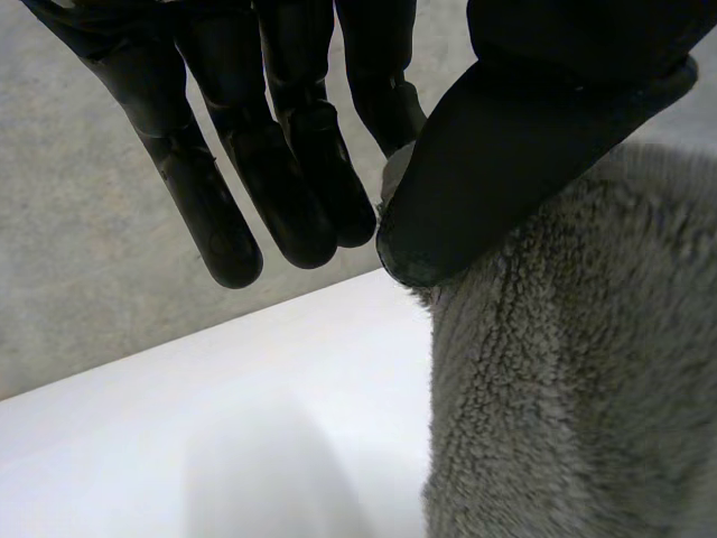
[INFO] pixel column 269, row 339 depth estimate: 557 millimeters
[INFO] pixel column 74, row 204 z distance from camera: 528 millimeters
[INFO] camera-to-pixel column 362, row 336 distance: 516 millimeters
[INFO] viewer distance to pixel column 404, row 467: 325 millimeters
[INFO] depth diff pixel column 78, row 354 - pixel column 370, row 364: 111 millimeters
[INFO] pixel column 203, row 382 z-depth: 499 millimeters
[INFO] 3D distance between pixel column 78, row 354 and pixel column 404, row 467: 472 millimeters
